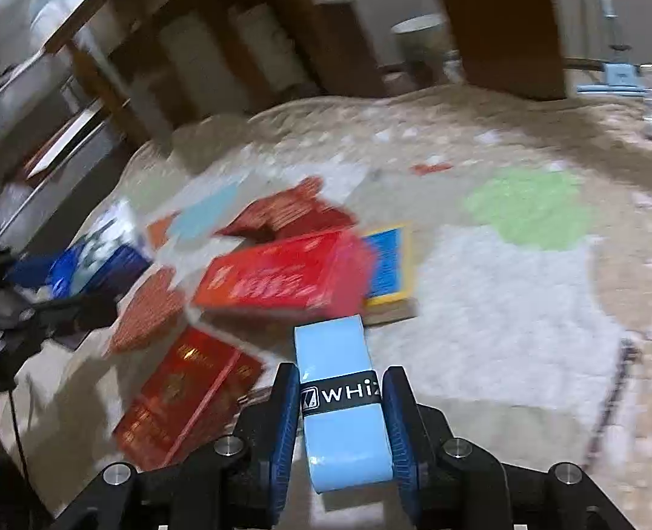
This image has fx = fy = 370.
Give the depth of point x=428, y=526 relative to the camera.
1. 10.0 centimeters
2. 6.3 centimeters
2
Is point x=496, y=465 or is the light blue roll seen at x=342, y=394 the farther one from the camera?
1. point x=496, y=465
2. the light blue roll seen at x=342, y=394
2
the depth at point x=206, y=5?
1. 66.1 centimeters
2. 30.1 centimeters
2
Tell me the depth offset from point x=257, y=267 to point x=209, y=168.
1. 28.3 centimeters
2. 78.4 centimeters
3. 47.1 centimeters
1
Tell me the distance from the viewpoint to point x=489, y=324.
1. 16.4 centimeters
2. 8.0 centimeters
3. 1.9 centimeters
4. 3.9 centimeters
1
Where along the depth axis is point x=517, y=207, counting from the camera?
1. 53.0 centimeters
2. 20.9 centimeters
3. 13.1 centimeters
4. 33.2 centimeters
2
